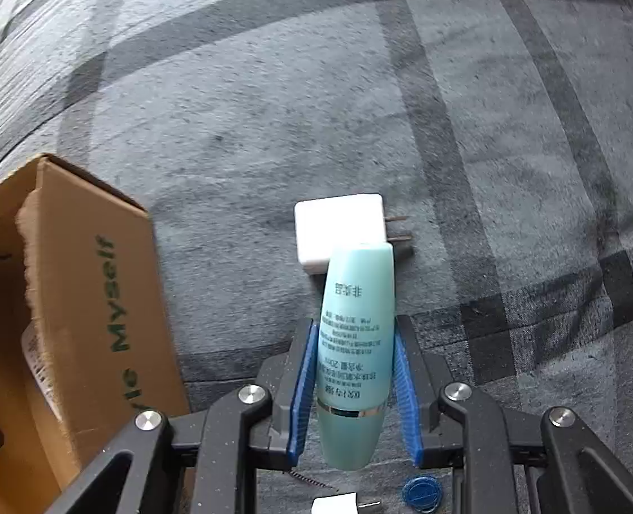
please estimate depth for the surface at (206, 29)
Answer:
24.9 cm
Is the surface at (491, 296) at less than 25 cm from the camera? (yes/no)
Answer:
Yes
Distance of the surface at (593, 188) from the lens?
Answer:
18.3 cm
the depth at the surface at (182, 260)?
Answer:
22.7 cm
